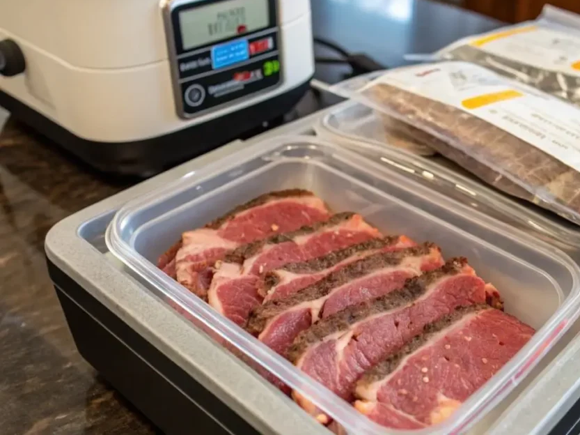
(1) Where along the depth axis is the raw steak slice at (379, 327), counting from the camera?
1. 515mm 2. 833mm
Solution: 1
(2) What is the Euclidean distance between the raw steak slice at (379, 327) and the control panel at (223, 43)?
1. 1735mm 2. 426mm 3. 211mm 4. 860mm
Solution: 3
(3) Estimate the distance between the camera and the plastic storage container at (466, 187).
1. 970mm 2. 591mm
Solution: 2
